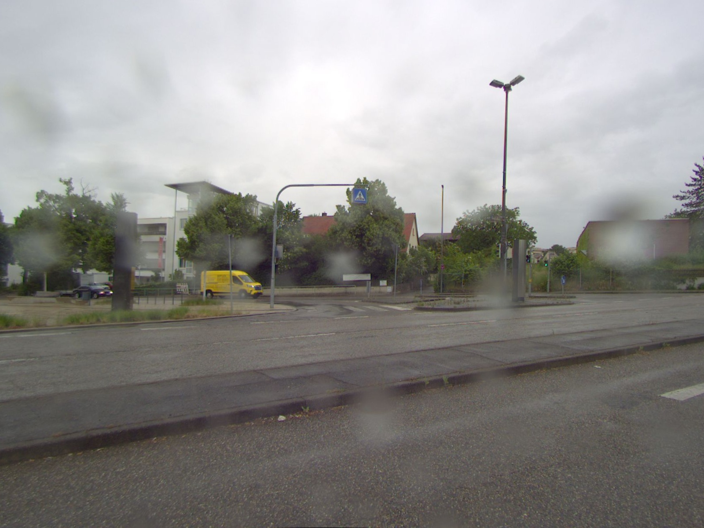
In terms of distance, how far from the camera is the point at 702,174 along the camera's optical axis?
67755mm

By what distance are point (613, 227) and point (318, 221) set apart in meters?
48.4

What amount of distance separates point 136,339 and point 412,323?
694cm

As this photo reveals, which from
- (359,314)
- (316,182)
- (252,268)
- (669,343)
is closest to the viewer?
(669,343)

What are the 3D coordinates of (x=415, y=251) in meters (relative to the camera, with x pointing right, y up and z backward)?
(7.15, 1.36, -50.25)

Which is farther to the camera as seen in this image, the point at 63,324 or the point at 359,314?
the point at 359,314

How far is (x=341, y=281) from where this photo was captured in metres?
44.0

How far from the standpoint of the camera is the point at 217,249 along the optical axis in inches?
1097

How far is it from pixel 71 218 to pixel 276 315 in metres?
53.9

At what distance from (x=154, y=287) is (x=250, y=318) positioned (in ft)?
146

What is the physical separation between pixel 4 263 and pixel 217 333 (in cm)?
7770

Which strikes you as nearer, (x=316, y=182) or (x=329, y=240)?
(x=316, y=182)

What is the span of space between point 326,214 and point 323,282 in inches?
1014

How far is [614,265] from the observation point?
132 feet

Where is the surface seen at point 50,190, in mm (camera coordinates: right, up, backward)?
(-39050, 9187, -54109)

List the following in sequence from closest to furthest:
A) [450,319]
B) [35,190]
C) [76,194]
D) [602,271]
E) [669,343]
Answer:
[669,343] → [450,319] → [602,271] → [35,190] → [76,194]

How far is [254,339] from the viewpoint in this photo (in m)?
9.00

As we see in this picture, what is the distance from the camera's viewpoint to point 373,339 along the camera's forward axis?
8972 mm

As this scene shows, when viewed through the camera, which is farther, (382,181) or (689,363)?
(382,181)

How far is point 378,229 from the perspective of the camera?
1646 inches

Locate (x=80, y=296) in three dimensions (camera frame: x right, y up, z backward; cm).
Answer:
(-1896, -218, -2917)

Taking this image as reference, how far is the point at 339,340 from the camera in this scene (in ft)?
28.4

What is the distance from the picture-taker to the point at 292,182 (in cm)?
2322
